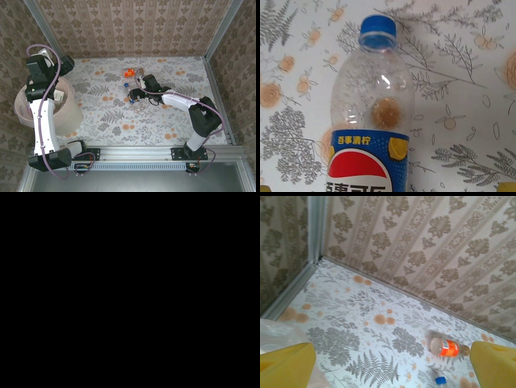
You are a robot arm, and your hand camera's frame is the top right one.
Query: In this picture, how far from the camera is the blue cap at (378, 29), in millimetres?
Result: approximately 179 mm
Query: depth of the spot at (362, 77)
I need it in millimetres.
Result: approximately 180 mm
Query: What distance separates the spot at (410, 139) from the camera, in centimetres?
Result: approximately 19.0 cm
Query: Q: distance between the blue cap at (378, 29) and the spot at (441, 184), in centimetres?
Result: approximately 12.9 cm
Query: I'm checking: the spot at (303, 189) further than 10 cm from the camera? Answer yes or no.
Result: yes
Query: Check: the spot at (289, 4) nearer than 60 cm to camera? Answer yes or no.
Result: yes
